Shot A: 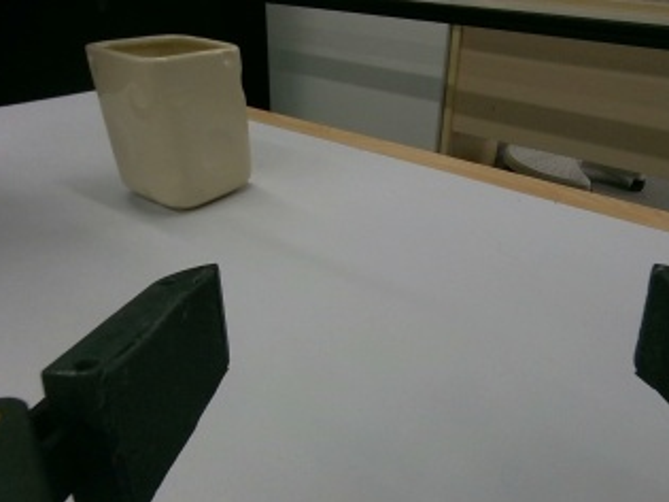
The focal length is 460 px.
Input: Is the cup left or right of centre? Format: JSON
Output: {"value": "left"}
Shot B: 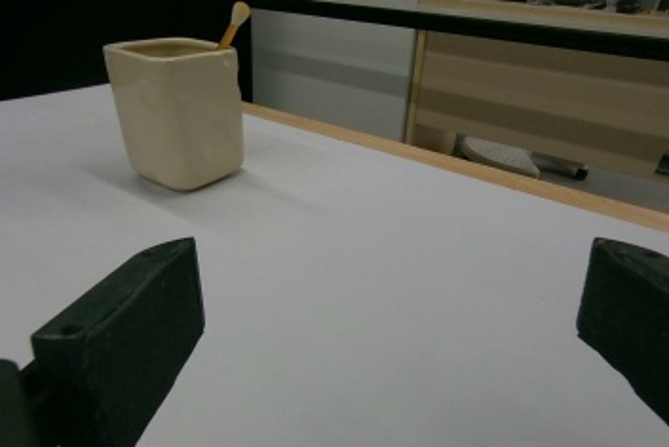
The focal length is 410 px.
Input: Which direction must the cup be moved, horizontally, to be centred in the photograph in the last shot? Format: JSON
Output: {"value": "right"}
